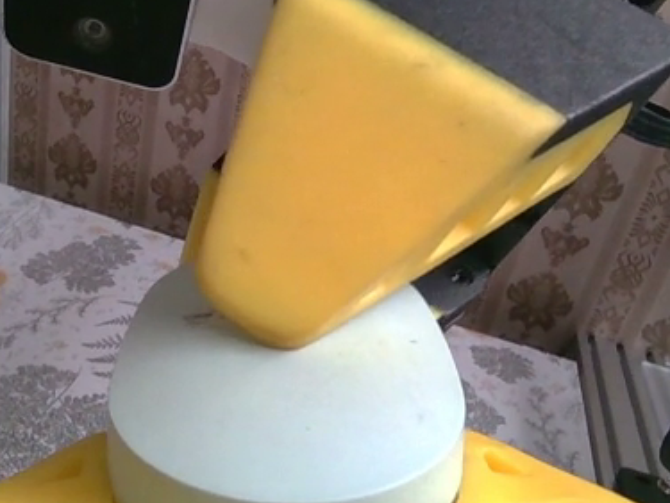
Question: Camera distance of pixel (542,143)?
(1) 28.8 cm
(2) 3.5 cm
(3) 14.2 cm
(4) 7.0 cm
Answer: 4

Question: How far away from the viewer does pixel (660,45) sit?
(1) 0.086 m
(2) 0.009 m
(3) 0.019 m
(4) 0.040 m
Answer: 1

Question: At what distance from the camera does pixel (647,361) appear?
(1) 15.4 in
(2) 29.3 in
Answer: 2

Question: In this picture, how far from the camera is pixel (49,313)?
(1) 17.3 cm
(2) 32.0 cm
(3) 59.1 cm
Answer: 3

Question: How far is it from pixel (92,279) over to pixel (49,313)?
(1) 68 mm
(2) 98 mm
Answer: 1

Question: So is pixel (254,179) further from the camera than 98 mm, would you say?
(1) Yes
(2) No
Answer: 2

